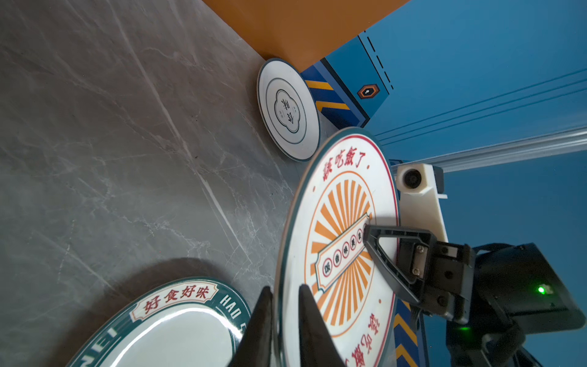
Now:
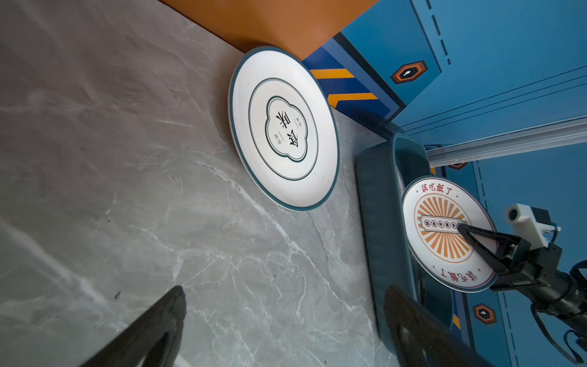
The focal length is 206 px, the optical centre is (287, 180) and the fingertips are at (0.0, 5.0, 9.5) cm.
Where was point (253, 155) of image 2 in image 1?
[267, 115]
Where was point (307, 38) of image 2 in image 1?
[303, 57]
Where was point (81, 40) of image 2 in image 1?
[193, 34]
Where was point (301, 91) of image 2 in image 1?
[298, 92]
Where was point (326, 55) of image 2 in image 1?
[315, 71]
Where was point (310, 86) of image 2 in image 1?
[303, 88]
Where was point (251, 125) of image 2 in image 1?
[266, 100]
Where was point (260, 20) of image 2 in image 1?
[275, 40]
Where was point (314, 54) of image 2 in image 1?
[308, 70]
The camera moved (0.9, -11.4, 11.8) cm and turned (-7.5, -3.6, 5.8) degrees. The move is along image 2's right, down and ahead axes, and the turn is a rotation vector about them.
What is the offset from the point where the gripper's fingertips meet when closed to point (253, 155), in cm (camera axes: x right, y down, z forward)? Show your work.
In image 1: (267, 115)
Lens distortion: small, but non-square pixels can throw off triangulation
Estimated depth ≈ 20.4 cm
Right of the camera ≈ -3.4 cm
Down from the camera ≈ -2.3 cm
Offset = (right, down, depth) − fingertips = (-3.4, -2.3, 20.4) − (0.0, 5.0, 9.5) = (-3.4, -7.3, 10.9) cm
Between the fingers? no
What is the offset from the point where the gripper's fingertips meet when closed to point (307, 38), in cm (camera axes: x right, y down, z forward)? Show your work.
In image 1: (303, 57)
Lens distortion: small, but non-square pixels can throw off triangulation
Estimated depth ≈ 23.4 cm
Right of the camera ≈ 2.3 cm
Down from the camera ≈ -15.2 cm
Offset = (right, down, depth) − fingertips = (2.3, -15.2, 23.4) − (0.0, 5.0, 9.5) = (2.3, -20.2, 13.9) cm
Between the fingers? no
